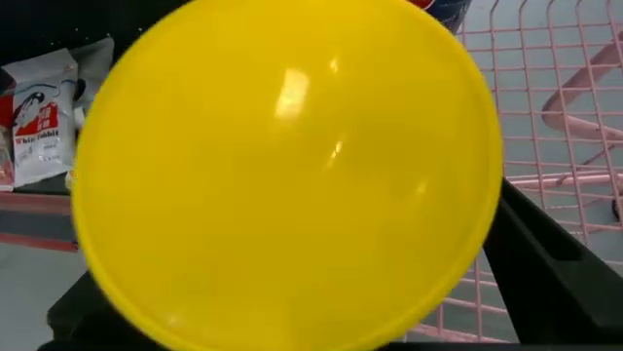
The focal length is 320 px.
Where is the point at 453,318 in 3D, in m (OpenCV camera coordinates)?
(0.325, 0.321, 0.723)

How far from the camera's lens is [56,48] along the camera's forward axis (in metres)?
0.617

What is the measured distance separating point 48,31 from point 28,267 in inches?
35.48

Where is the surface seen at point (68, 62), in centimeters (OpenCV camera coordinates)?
(-39.9, -18.9, 52.2)

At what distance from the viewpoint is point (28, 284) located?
3.478 feet

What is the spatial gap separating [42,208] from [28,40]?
0.340 meters

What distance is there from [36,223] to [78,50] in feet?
2.671

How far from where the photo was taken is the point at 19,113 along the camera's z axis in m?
0.526

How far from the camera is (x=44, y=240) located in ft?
3.442

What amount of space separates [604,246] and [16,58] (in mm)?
1383

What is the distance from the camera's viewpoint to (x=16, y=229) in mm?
1099

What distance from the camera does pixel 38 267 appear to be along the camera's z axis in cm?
106.9

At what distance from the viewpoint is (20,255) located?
1.109 m

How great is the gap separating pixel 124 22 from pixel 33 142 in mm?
244

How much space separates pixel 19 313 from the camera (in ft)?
3.399

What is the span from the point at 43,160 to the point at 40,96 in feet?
0.362

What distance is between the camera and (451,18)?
12.8cm

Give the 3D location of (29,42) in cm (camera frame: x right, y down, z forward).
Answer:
(-54.5, -26.2, 61.6)
